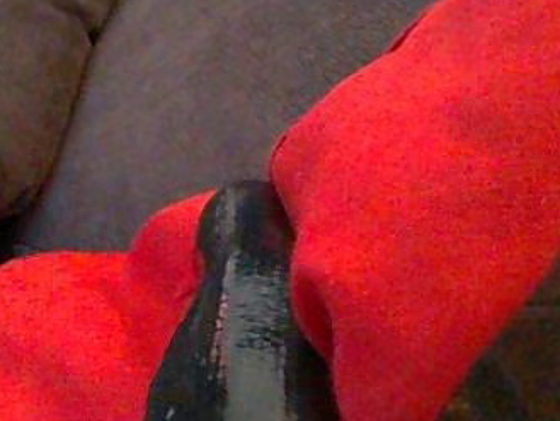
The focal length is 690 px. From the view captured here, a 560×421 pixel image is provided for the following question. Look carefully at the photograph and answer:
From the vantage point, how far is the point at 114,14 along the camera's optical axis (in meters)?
0.334

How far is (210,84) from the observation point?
0.265 meters

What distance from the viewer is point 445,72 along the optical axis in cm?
6.8

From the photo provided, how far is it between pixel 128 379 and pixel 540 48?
7.4cm

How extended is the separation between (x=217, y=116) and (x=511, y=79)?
7.71 inches

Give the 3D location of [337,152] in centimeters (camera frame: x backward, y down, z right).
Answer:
(-6.7, -0.6, 0.5)

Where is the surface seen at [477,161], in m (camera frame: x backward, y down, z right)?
(-0.061, -0.004, 0.017)

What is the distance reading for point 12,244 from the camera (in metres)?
0.261

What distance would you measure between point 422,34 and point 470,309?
3.3cm

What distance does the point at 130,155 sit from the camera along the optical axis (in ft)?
0.847

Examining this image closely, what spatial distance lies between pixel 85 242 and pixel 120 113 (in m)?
0.060

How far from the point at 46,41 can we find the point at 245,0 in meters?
0.092

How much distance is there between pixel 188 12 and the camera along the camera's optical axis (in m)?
0.299

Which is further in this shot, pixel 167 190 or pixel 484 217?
pixel 167 190

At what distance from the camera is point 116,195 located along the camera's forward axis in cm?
25.0

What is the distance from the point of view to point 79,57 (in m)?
0.315

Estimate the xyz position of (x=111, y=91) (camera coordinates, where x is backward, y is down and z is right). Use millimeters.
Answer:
(-284, -51, -73)

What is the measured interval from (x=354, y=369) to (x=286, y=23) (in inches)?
9.00

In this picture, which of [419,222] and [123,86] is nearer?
[419,222]

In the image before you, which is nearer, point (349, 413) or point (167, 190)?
point (349, 413)

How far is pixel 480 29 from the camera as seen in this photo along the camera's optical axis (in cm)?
7.0
